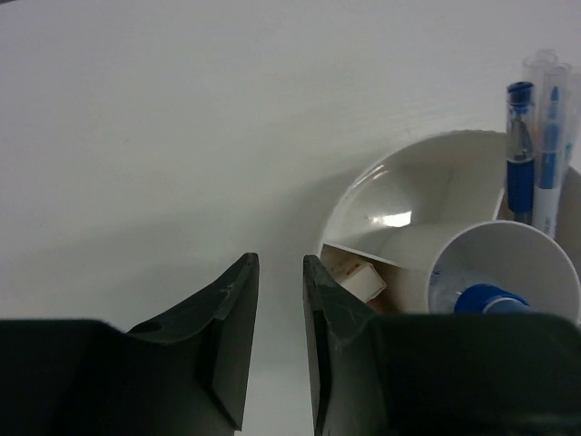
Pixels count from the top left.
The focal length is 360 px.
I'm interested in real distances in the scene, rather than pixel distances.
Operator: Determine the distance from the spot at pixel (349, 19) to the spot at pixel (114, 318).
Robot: about 28.3 cm
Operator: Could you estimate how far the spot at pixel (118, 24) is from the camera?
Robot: about 27.0 cm
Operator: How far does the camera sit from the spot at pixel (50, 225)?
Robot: about 26.7 cm
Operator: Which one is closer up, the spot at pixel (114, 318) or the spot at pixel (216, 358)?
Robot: the spot at pixel (216, 358)
